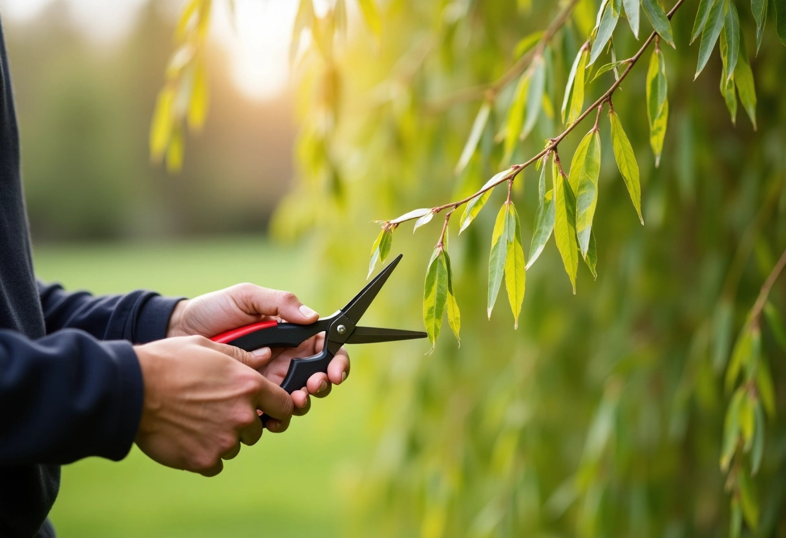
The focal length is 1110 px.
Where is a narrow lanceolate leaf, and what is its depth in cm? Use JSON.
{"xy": [585, 184], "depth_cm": 78.9}
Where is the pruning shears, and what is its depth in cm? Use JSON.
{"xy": [328, 324], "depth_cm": 97.6}
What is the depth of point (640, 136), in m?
1.294
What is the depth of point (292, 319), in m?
0.965
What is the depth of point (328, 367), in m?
0.955
